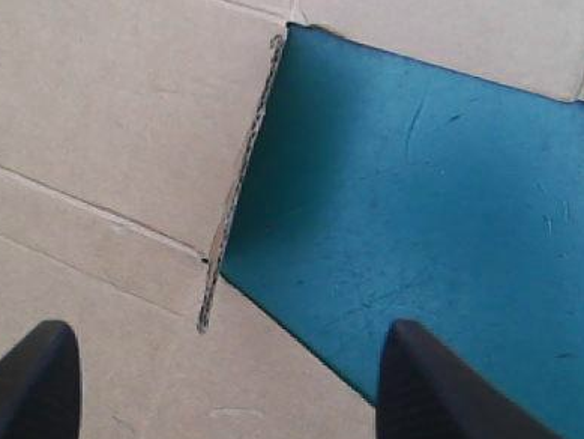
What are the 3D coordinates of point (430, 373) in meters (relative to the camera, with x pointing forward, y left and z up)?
(0.103, -0.018, -0.020)

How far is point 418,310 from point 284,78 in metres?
0.10

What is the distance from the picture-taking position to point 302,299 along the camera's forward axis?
0.950 ft

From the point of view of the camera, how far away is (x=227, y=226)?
0.963ft

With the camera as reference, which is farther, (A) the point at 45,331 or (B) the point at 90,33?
(B) the point at 90,33

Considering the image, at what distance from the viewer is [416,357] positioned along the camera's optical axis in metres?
0.11

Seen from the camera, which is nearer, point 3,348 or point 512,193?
point 512,193

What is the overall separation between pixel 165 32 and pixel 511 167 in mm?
140

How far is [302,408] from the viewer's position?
11.58 inches

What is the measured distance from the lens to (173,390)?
30.7cm

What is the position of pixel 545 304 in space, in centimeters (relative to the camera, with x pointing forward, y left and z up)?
(26.8, -8.6, -2.9)

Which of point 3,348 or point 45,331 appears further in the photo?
point 3,348

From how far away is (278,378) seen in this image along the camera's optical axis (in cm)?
29.5

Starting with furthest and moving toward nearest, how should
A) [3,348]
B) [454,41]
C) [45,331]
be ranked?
[3,348]
[454,41]
[45,331]

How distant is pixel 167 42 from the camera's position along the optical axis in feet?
0.96

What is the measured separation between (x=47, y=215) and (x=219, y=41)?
10.7cm

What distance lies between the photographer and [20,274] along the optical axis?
1.046 ft

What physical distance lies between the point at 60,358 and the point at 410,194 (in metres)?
0.19

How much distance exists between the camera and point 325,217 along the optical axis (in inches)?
11.17

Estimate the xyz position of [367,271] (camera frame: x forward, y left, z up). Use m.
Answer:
(0.282, -0.028, -0.019)

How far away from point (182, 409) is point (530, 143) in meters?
0.17

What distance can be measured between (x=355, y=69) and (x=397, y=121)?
24mm

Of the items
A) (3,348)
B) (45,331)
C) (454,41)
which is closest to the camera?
(45,331)
